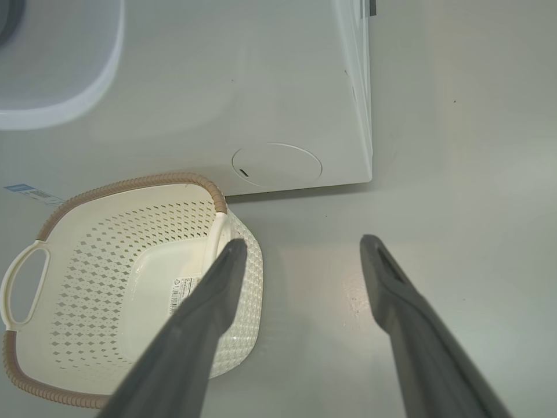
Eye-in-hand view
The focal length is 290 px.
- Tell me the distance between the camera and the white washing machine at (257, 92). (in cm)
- Approx. 22.6 cm.
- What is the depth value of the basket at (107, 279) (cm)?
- Approx. 45.8 cm.
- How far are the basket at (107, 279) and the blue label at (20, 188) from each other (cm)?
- Approx. 21.5 cm.
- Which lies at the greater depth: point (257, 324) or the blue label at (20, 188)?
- The blue label at (20, 188).
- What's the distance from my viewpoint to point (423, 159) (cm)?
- Approx. 35.4 cm.
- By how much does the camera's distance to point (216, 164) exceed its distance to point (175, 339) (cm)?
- Approx. 27.8 cm.
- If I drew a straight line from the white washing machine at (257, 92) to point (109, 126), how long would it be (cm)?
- Approx. 16.9 cm.
